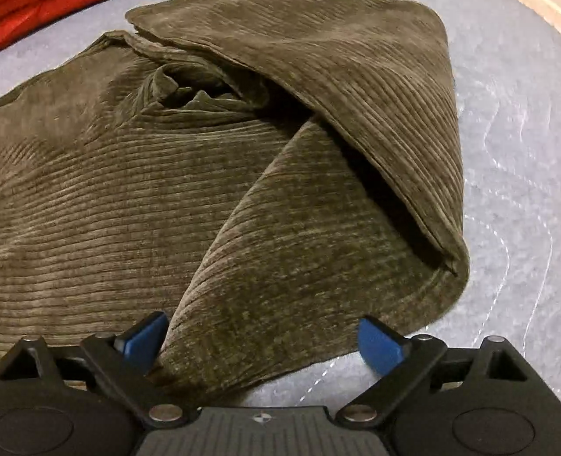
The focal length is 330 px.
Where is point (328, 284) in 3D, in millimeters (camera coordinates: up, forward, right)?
(-27, 153, 23)

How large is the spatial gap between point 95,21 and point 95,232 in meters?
0.492

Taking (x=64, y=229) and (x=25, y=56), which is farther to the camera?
(x=25, y=56)

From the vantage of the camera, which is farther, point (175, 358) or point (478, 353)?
point (175, 358)

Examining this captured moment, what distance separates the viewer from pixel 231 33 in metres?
0.248

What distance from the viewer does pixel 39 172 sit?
212 millimetres

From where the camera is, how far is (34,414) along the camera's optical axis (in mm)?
43

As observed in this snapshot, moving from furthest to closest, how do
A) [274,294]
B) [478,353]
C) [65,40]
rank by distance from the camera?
[65,40] > [274,294] > [478,353]

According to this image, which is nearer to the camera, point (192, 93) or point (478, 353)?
point (478, 353)

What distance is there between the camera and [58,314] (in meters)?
0.162

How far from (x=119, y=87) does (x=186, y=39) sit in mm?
78

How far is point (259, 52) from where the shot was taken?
0.186 metres

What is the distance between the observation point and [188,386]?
12.3cm

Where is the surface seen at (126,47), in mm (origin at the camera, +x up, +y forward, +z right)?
(223, 325, -184)

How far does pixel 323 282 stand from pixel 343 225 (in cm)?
3.1

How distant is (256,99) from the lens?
0.743ft

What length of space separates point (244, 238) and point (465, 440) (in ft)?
0.394

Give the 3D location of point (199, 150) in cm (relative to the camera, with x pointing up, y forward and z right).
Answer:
(5.4, 21.8, -5.5)

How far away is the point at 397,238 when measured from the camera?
0.550ft

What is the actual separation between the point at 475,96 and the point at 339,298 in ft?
0.866

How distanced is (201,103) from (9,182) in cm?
18.3

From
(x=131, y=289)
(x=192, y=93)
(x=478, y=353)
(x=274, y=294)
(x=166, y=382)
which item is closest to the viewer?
(x=478, y=353)

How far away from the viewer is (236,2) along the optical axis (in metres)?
0.294
